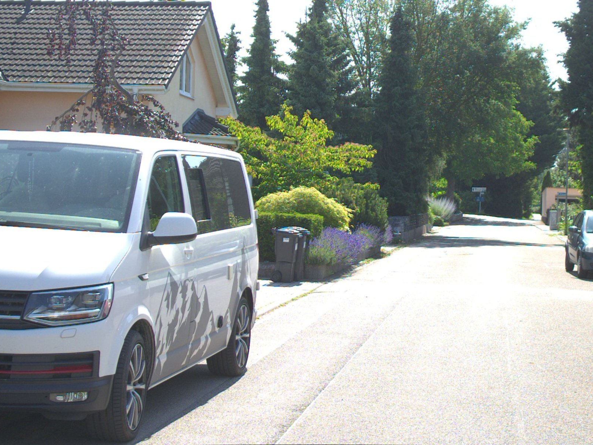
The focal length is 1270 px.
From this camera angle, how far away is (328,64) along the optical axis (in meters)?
45.4

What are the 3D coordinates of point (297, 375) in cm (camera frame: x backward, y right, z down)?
(-1050, 1, 126)

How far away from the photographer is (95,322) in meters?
7.15

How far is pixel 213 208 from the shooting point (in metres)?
9.55

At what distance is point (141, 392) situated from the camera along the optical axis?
773cm

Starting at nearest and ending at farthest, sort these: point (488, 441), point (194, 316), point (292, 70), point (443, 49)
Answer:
1. point (488, 441)
2. point (194, 316)
3. point (292, 70)
4. point (443, 49)

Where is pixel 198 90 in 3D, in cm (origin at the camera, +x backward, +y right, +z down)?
(-3522, -273, -363)

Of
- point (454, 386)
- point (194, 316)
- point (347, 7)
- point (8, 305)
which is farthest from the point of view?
point (347, 7)

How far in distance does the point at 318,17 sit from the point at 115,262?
128 ft

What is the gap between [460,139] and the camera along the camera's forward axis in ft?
176

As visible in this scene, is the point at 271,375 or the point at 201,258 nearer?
the point at 201,258

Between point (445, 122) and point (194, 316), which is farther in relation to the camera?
point (445, 122)

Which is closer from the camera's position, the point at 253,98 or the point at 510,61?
the point at 253,98

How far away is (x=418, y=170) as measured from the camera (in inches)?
1913

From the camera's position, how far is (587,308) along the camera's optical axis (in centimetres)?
1811

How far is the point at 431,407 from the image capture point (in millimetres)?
8948

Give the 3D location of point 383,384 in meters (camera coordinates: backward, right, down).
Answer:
(-10.13, 0.69, 1.28)

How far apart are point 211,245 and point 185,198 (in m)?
0.68

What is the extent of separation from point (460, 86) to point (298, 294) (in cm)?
3369

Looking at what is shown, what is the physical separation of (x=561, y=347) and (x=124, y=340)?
674 cm

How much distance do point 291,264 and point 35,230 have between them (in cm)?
1491

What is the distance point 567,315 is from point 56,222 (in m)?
10.5

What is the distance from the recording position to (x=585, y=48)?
174 feet
